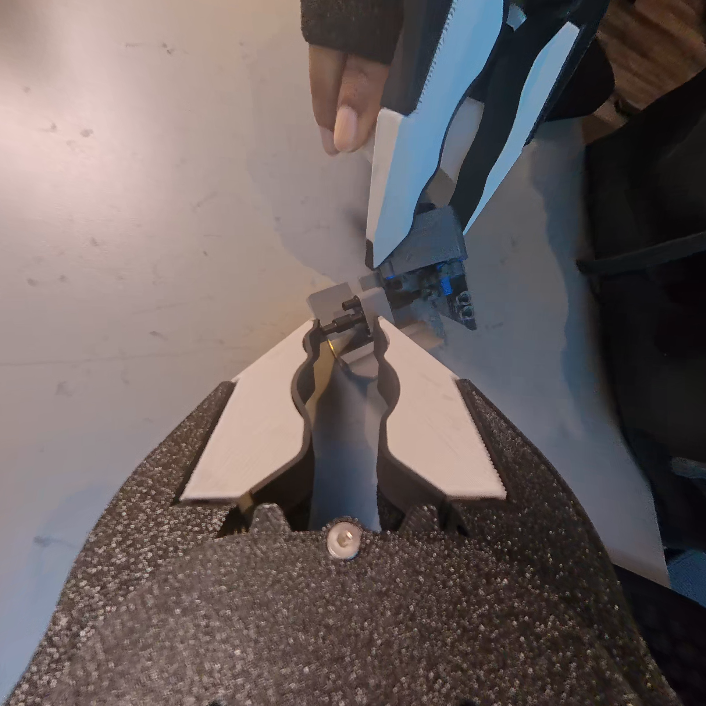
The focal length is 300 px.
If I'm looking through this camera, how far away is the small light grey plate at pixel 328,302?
Roughly 0.159 m.

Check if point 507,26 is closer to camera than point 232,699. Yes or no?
No.

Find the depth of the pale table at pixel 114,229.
Roughly 0.133 m.

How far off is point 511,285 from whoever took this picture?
Roughly 0.210 m.

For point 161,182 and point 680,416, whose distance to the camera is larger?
Point 680,416.

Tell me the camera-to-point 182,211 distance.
Roughly 0.145 m.

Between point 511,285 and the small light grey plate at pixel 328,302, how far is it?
Roughly 0.137 m.

